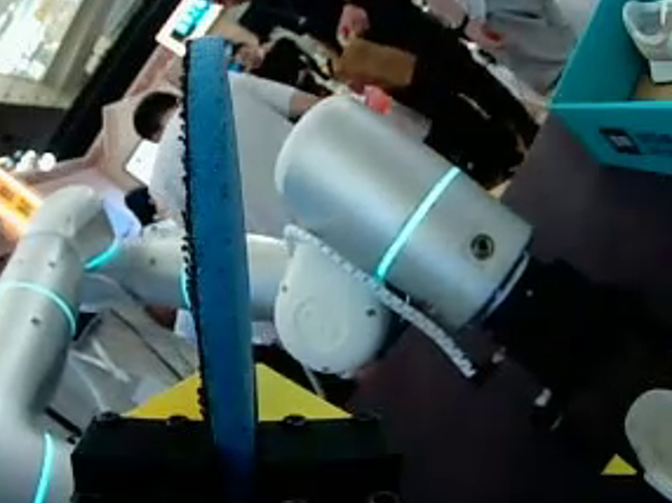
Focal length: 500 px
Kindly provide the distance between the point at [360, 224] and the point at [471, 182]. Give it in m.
0.086
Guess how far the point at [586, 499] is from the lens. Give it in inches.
16.8
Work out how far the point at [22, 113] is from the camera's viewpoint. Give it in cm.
582.1
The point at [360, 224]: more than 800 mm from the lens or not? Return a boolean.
false
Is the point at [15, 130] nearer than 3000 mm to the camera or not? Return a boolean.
false
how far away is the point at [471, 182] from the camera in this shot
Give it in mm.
343
